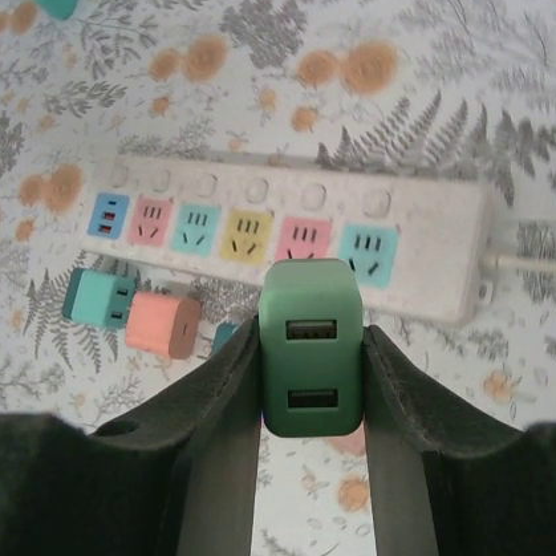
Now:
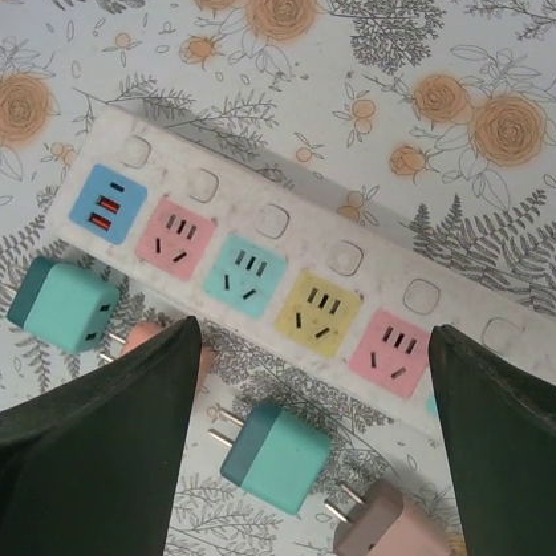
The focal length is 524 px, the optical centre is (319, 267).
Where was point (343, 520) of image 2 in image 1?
hidden
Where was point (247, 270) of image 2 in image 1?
[196, 224]
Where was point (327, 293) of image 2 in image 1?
[249, 220]
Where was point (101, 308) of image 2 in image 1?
[118, 292]
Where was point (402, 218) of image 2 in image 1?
[309, 158]
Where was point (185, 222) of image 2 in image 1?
[154, 208]
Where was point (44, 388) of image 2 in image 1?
[98, 368]
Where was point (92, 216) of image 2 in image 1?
[100, 227]
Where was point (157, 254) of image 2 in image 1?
[140, 236]
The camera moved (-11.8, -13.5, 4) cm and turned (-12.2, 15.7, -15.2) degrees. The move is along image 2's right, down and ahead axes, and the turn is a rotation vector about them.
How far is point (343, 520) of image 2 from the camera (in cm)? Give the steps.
Match in image 1: hidden, so can't triangulate
Depth ≈ 27.5 cm
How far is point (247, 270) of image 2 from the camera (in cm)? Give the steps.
Match in image 1: (196, 224)
Lens distortion: small
Corrected for the turn = (196, 224) rotated by (12.2, -15.7, 15.2) degrees = (55, 39)
Disparity in y = 39 - 270 = -231 px
Pixels from centre = 39 - 267 = -228 px
Depth = (focal length · move down - pixels from centre · move ahead) / disparity = (524 · (-13.5) - (-228) · 4) / (-231) = (-7074 - (-912)) / (-231) = -6162 / (-231) = 26.7 cm
